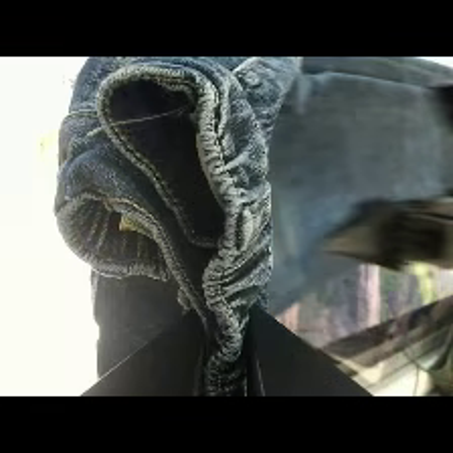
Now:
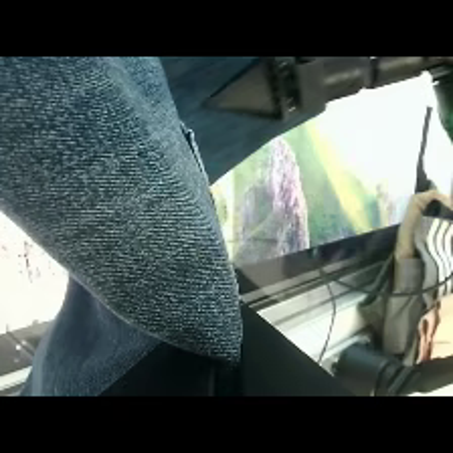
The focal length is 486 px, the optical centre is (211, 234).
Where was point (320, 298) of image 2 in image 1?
[400, 362]
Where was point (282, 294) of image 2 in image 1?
[375, 358]
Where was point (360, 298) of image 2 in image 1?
[430, 362]
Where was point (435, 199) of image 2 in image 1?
out of view
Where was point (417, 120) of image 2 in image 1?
out of view
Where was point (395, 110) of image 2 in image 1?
out of view
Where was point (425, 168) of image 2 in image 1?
out of view
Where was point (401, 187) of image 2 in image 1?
out of view
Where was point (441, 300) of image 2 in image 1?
out of view
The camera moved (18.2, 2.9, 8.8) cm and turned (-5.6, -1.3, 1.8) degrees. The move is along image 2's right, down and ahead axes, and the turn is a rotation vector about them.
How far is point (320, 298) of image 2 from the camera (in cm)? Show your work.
In image 1: (400, 362)
Lens distortion: small
Corrected for the turn = (400, 362) rotated by (5.6, 1.3, -1.8) degrees = (412, 307)
Disparity in x = 412 - 320 = 92 px
Pixels from centre = 412 - 211 = 201 px
Depth = (focal length * move right - pixels from centre * move ahead) / disparity = (486 * 18.2 - 201 * 8.8) / 92 = (8845.2 - 1768.8) / 92 = 7076.4 / 92 = 76.9 cm
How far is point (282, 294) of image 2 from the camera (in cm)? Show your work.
In image 1: (375, 358)
Lens distortion: small
Corrected for the turn = (375, 358) rotated by (5.6, 1.3, -1.8) degrees = (387, 304)
Disparity in x = 387 - 282 = 105 px
Pixels from centre = 387 - 211 = 176 px
Depth = (focal length * move right - pixels from centre * move ahead) / disparity = (486 * 18.2 - 176 * 8.8) / 105 = (8845.2 - 1548.8) / 105 = 7296.4 / 105 = 69.5 cm
